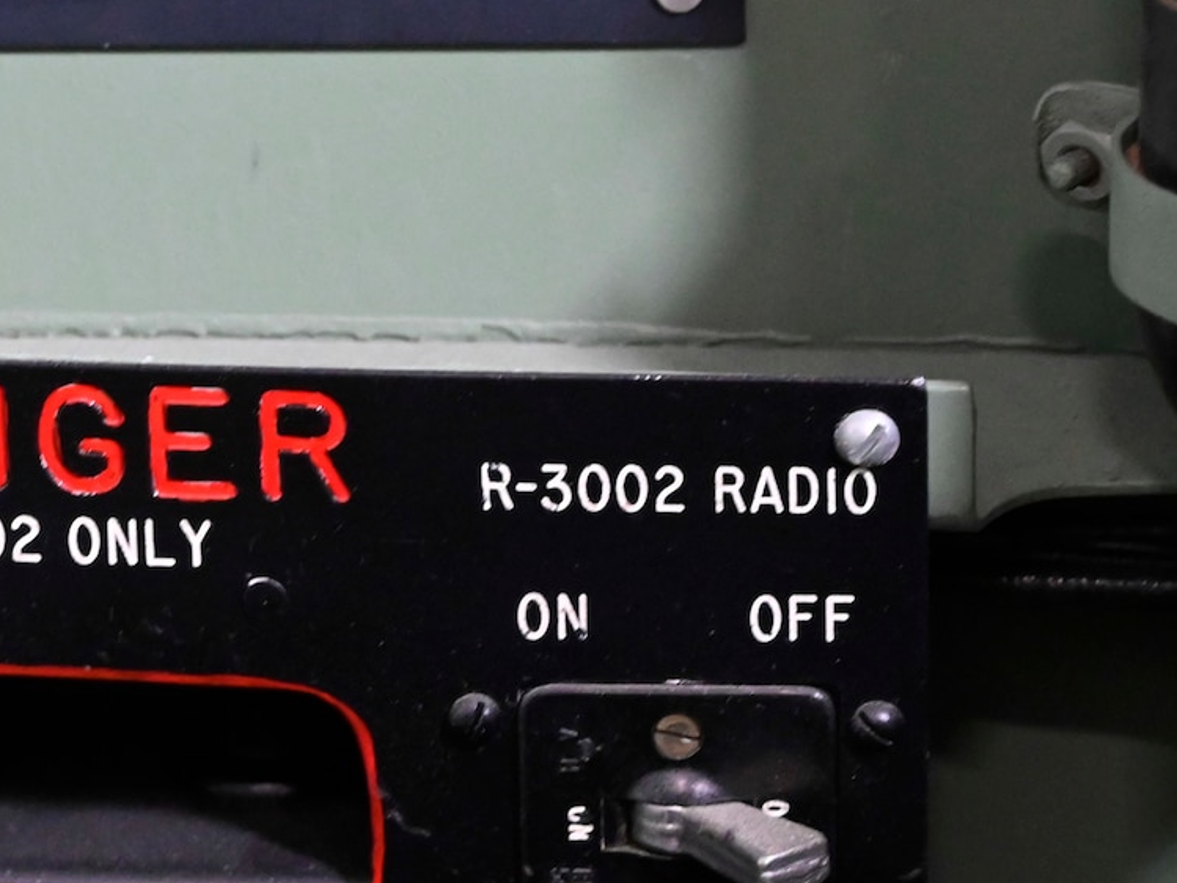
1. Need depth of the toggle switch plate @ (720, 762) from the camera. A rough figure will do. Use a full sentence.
The toggle switch plate @ (720, 762) appears at a camera distance of 534 millimetres.
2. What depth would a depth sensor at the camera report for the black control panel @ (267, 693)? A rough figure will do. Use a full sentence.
From where the picture was taken, the black control panel @ (267, 693) is about 564 millimetres away.
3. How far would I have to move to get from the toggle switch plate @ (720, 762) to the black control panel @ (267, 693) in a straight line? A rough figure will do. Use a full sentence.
The 3D distance between the toggle switch plate @ (720, 762) and the black control panel @ (267, 693) comes to 57 millimetres.
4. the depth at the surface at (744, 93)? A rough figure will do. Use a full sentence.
The surface at (744, 93) appears at a camera distance of 534 millimetres.
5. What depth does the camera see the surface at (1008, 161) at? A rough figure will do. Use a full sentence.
The camera sees the surface at (1008, 161) at a depth of 534 millimetres.
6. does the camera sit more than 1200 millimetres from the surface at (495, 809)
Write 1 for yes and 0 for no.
0
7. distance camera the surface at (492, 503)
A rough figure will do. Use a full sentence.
In camera coordinates, the surface at (492, 503) has a depth of 531 millimetres.
